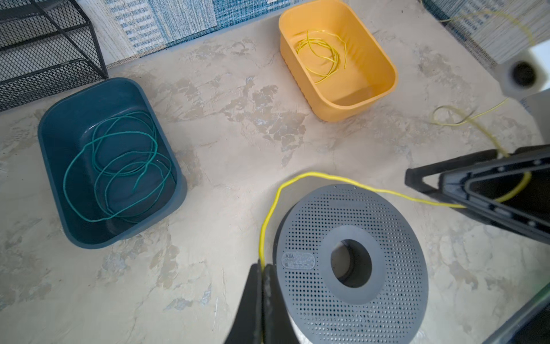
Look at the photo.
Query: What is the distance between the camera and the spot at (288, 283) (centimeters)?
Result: 24.3 cm
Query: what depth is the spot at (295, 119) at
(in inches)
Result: 15.5 in
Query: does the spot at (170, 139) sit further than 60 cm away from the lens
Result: no
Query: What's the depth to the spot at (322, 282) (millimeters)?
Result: 245 mm
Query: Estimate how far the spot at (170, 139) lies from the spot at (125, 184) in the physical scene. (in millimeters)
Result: 106 mm
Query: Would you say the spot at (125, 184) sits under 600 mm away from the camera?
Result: yes
